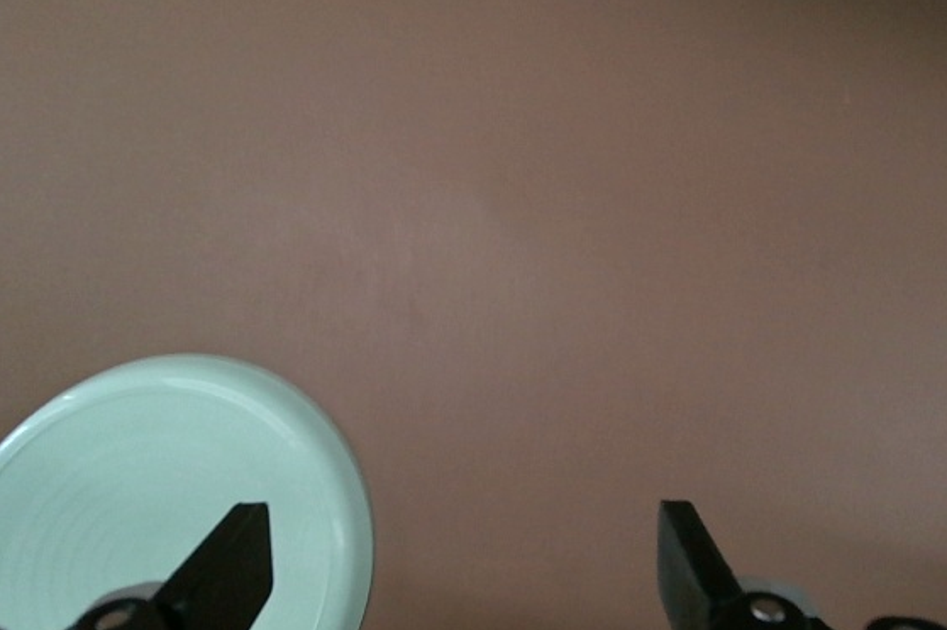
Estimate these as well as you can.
Looking at this frame, how far are the fingertips from the green plate near 161,508, in centimetres? Answer in JSON.
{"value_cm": 19.6}

